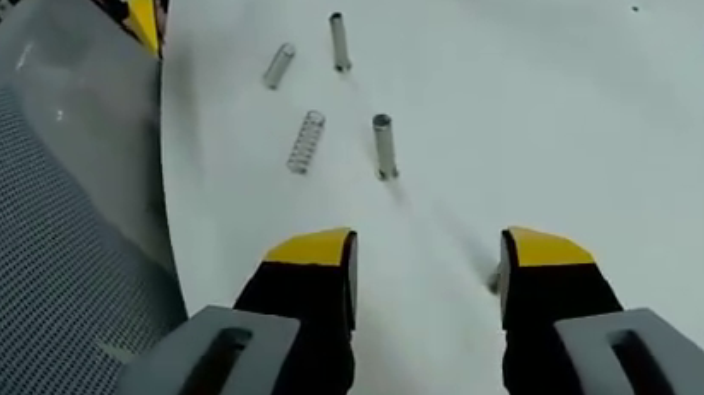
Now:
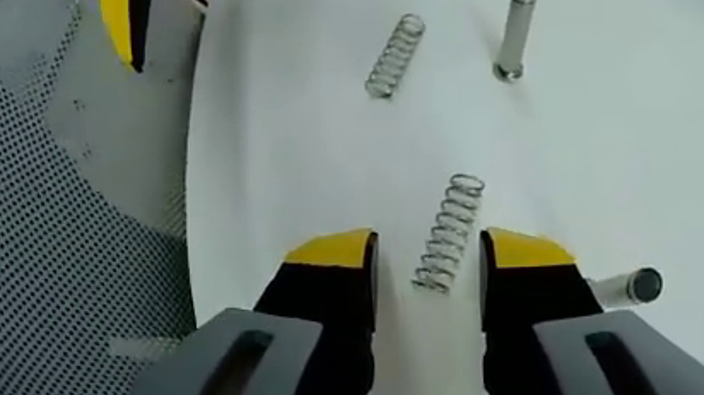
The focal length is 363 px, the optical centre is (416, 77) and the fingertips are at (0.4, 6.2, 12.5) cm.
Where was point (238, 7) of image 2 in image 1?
[184, 56]
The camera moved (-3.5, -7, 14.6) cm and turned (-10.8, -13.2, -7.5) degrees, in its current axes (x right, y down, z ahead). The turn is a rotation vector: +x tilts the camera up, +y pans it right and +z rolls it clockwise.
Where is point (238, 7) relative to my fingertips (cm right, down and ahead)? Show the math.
Match in image 1: (184, 56)
Lens distortion: too large to triangulate
Depth by eye ≈ 24.5 cm
Right of the camera ≈ -13.3 cm
Down from the camera ≈ -5.2 cm
From the fingertips = (right, down, depth) - fingertips = (-13.3, -5.2, 24.5) - (0.4, 6.2, 12.5) = (-13.7, -11.4, 12.0) cm
Would closing now pinch that exact spot? no
